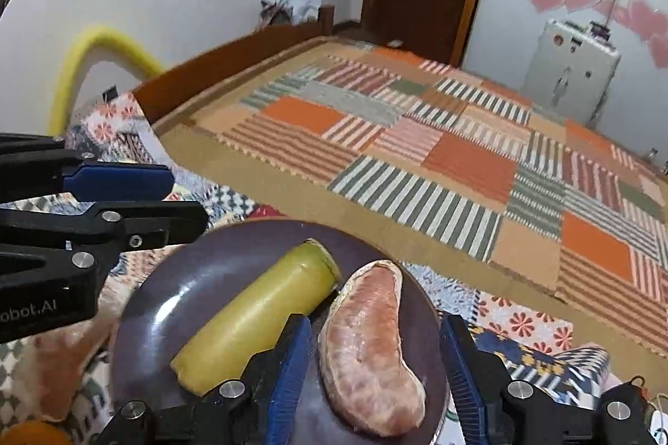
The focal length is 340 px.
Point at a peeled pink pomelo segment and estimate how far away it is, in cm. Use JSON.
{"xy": [372, 357], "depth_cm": 16.8}
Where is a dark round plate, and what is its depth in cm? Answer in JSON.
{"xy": [160, 312], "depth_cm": 18.0}
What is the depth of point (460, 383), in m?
0.09
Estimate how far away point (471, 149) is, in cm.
71.5
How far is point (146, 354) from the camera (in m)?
0.16
